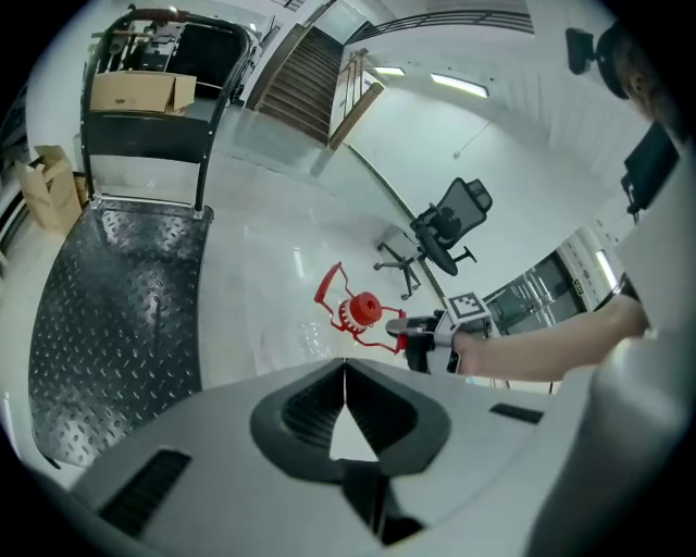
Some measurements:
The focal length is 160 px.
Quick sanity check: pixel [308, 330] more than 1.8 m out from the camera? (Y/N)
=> N
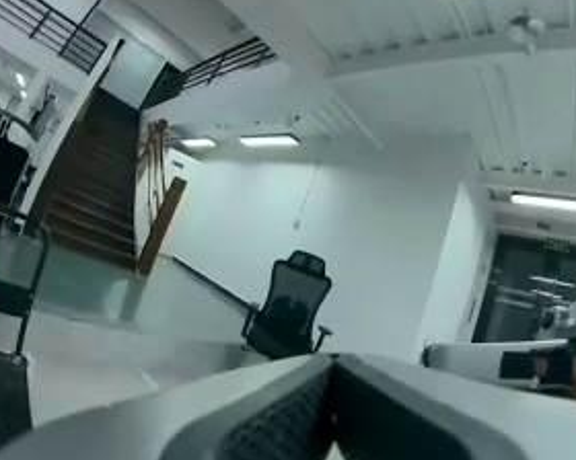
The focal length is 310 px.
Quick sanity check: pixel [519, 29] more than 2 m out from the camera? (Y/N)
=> N
